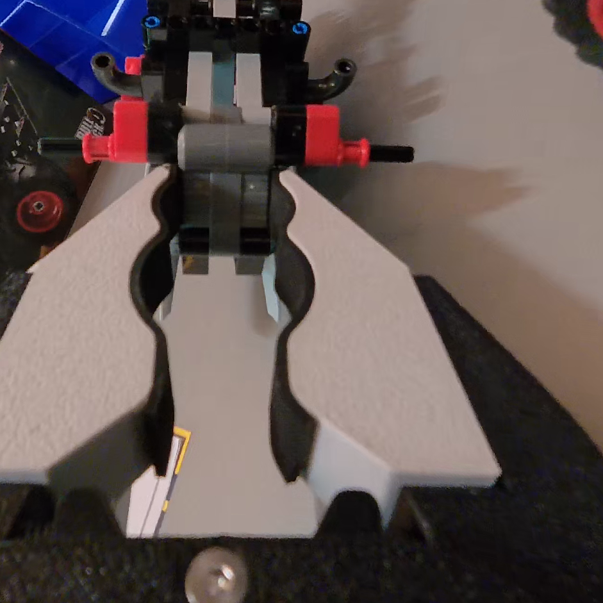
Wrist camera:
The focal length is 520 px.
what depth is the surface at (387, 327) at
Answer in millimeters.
89 mm

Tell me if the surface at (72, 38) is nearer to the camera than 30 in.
yes

